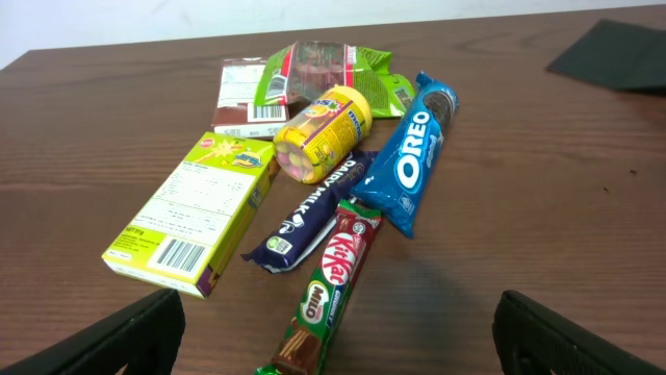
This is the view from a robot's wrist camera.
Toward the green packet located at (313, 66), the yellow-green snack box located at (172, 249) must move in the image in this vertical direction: up.
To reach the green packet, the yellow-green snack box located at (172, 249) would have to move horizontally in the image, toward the right.
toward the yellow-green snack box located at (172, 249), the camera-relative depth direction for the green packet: closer
